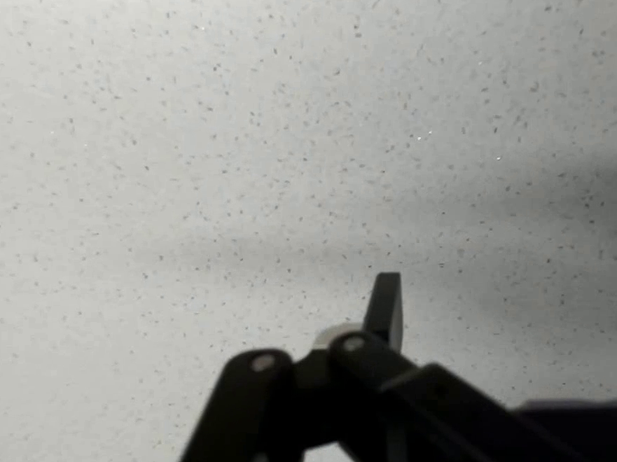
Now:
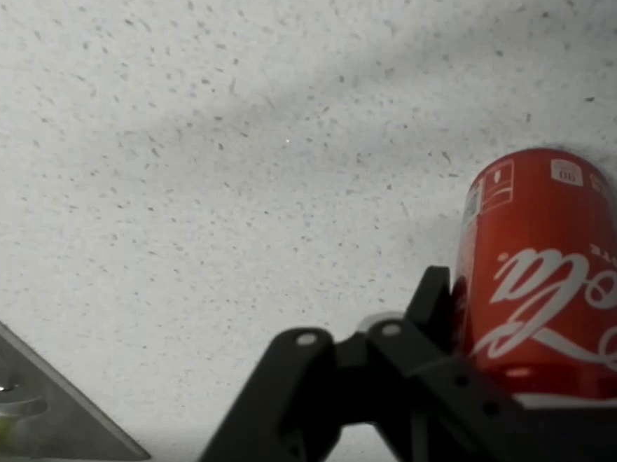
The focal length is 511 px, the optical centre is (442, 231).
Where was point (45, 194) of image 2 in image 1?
[124, 409]
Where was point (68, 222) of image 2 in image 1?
[128, 427]
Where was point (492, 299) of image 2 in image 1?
out of view
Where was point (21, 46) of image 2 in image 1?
[169, 337]
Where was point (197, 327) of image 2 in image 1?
out of view
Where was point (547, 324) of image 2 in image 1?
out of view
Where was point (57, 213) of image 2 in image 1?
[124, 421]
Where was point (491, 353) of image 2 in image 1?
out of view
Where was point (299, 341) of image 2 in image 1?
on the gripper
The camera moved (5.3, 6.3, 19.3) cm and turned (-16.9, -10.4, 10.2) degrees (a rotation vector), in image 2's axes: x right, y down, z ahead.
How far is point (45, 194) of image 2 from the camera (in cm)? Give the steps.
In image 1: (124, 409)
Lens distortion: small
Without the rotation = (124, 409) rotated by (16.9, 10.4, -10.2) degrees = (274, 282)
Disparity in x = 274 - 45 = 229 px
Pixels from centre = 274 - 442 = -168 px
Depth = (focal length * move right - pixels from centre * move ahead) / disparity = (511 * 5.3 - (-168) * 19.3) / 229 = (2708.3 - (-3242.4)) / 229 = 5950.7 / 229 = 26.0 cm
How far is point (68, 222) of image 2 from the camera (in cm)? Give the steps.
In image 1: (128, 427)
Lens distortion: small
Without the rotation = (128, 427) rotated by (16.9, 10.4, -10.2) degrees = (282, 296)
Disparity in x = 282 - 68 = 214 px
Pixels from centre = 282 - 442 = -160 px
Depth = (focal length * move right - pixels from centre * move ahead) / disparity = (511 * 5.3 - (-160) * 19.3) / 214 = (2708.3 - (-3088)) / 214 = 5796.3 / 214 = 27.1 cm
